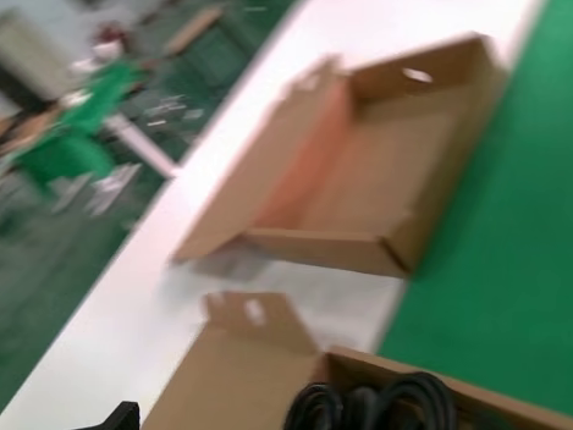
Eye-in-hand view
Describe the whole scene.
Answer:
Two open brown cardboard boxes sit on a white and green work surface, one of them empty and the other holding coiled black cables. The view is tilted and blurry, with a green floor and some cluttered items in the background at the upper left.
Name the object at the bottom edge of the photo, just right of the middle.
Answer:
Coiled black cables
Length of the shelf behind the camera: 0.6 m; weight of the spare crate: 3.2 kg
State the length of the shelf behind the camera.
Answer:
The shelf behind the camera is 0.6 m long.
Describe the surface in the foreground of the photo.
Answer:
It is a tabletop that is partly white and partly green.
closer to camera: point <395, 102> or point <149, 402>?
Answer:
point <149, 402>
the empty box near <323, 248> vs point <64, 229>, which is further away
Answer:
point <64, 229>
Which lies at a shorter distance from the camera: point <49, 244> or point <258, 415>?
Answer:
point <258, 415>
